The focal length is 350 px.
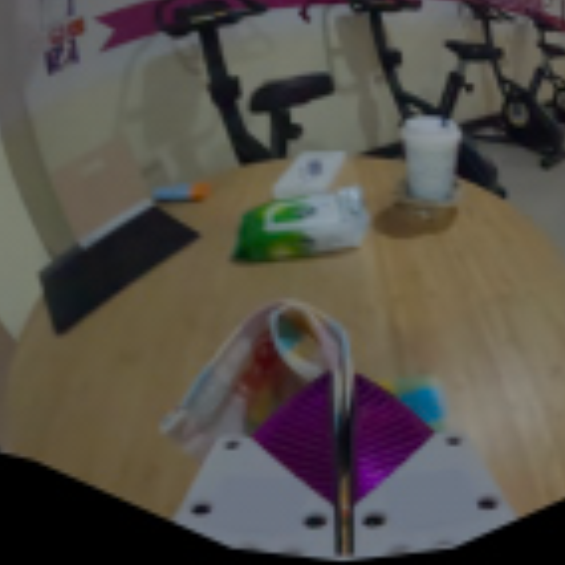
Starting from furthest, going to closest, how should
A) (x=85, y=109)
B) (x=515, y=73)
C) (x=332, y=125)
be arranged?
(x=515, y=73) > (x=332, y=125) > (x=85, y=109)

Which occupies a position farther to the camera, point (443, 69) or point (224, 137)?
point (443, 69)

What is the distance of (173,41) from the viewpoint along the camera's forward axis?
5.059 feet

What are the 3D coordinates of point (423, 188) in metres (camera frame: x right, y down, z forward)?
(0.215, -0.143, 0.492)

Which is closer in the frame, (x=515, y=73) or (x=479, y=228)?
(x=479, y=228)

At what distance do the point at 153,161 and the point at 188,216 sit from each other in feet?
4.86

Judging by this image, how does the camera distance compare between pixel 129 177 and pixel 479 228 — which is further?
pixel 129 177

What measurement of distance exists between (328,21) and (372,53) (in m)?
0.44

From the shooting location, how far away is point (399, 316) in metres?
0.39

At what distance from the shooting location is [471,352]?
1.073ft

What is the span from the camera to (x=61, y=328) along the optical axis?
1.590 ft

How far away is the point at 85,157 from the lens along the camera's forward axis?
1168mm

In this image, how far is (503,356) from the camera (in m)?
0.31

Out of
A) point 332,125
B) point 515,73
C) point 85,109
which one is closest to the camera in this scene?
point 85,109

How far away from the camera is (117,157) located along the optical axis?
1.28 metres

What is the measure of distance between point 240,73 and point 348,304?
1927 mm

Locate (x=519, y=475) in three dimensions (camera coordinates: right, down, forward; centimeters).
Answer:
(19.3, 17.9, 21.4)

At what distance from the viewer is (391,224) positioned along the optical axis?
53.2 centimetres

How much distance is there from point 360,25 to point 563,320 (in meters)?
2.43

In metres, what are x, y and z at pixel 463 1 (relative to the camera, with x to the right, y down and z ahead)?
(1.508, -2.497, 2.014)

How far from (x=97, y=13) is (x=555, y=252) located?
2.18 meters

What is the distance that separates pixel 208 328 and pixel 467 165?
1.89 metres

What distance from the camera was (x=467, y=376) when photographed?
30.9 centimetres
